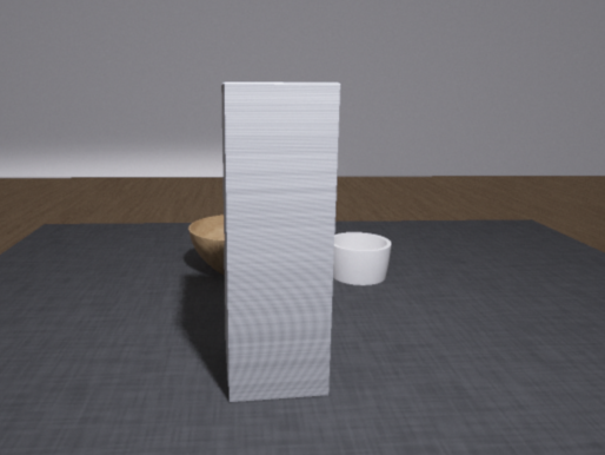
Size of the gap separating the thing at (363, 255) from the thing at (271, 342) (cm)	15.1
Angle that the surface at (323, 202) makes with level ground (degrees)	90
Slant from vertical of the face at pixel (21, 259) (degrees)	90
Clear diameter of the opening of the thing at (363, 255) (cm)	6.8
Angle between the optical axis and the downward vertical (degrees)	74
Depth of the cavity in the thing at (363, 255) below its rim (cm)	3.7
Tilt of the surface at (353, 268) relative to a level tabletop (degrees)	85
